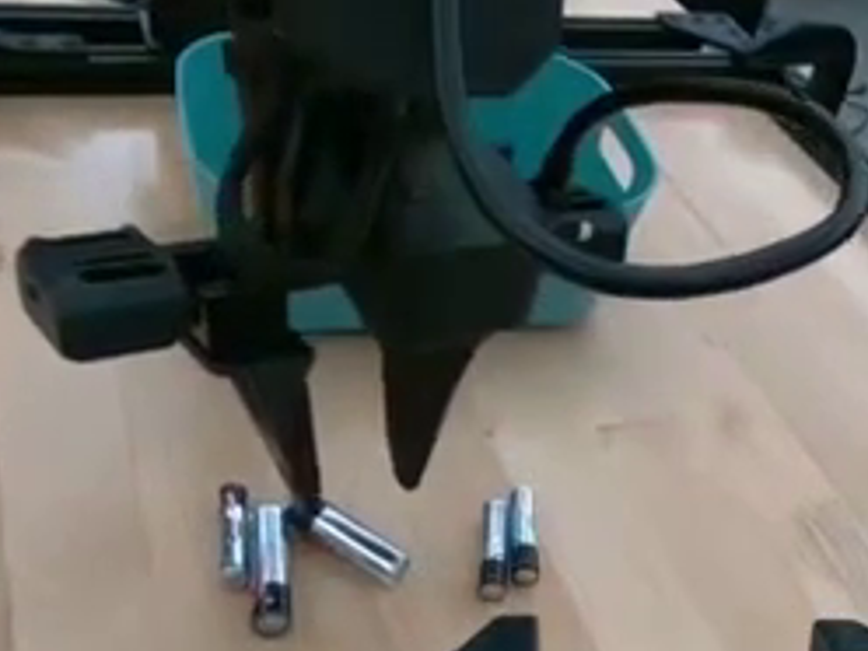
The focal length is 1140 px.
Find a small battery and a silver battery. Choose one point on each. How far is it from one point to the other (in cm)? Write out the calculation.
Small battery: at (274, 561), depth ≈ 39.2 cm
Silver battery: at (344, 537), depth ≈ 40.8 cm
Difference in the image plane ≈ 2.2 cm
Depth difference = 40.8 - 39.2 = 1.6 cm
Straight-line distance = √(difference in the image plane² + depth difference²) = √(2.2² + 1.6²) = 2.7 cm
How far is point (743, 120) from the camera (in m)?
0.757
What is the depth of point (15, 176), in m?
0.547
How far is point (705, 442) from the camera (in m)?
0.503
